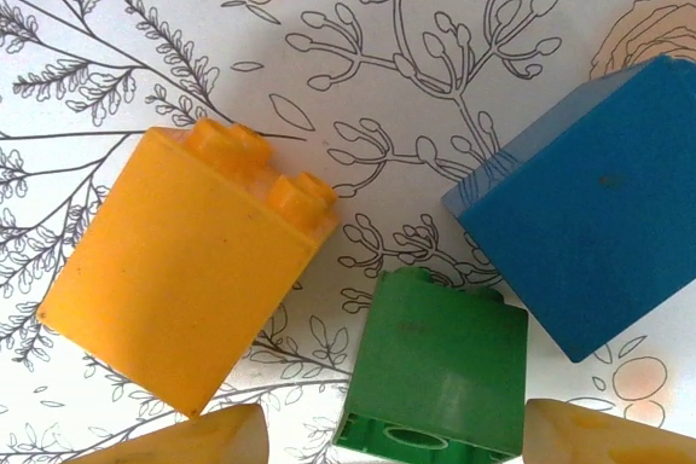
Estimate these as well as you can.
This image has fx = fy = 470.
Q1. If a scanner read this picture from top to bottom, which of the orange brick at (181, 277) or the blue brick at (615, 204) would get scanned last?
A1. the orange brick

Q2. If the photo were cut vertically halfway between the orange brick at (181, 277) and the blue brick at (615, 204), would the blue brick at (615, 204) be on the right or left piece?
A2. right

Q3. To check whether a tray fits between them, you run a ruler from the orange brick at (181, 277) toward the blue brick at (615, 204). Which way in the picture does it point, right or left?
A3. right

